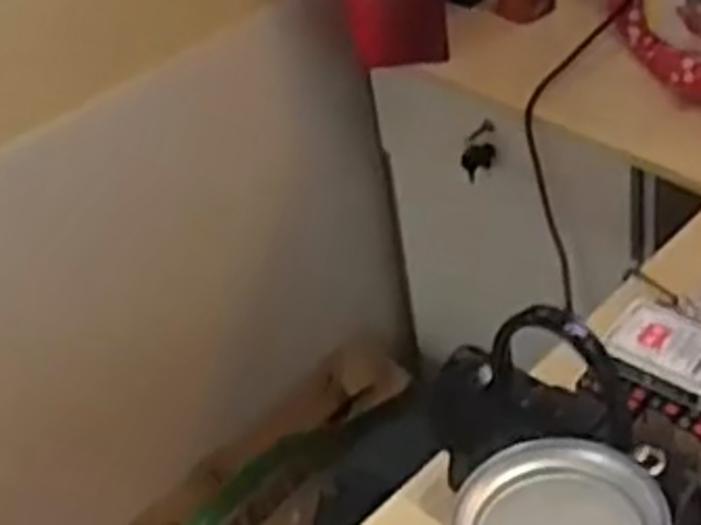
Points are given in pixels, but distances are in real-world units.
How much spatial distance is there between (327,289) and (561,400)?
724 mm

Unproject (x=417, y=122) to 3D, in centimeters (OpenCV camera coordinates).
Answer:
(8.1, -17.0, 142.3)

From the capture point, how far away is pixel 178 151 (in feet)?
4.240

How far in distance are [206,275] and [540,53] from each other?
47.0 centimetres

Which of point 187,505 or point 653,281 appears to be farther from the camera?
point 187,505

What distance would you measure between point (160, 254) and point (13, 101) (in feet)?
0.801

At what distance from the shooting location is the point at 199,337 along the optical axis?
1.367 meters

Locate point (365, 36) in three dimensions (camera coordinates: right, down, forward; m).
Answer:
(0.015, -0.243, 1.261)

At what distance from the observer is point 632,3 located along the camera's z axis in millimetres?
1266

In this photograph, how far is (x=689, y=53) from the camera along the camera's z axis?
115.9 cm

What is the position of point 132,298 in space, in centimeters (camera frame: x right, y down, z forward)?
(-23.0, 3.7, 129.1)

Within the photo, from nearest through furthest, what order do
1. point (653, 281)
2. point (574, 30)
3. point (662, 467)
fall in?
point (662, 467), point (653, 281), point (574, 30)

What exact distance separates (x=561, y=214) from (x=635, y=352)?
0.416 m

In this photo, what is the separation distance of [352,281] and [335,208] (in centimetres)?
9.9

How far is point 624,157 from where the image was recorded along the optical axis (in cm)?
116.9

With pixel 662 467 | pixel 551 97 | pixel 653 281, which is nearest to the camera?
pixel 662 467

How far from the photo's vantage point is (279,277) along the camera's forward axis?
1.419 m

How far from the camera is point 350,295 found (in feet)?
4.854

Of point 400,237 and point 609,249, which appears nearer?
point 609,249

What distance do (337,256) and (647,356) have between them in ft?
2.221

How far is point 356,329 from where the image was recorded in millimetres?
1493

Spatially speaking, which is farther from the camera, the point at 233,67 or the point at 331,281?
the point at 331,281

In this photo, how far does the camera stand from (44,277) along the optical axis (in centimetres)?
121.0
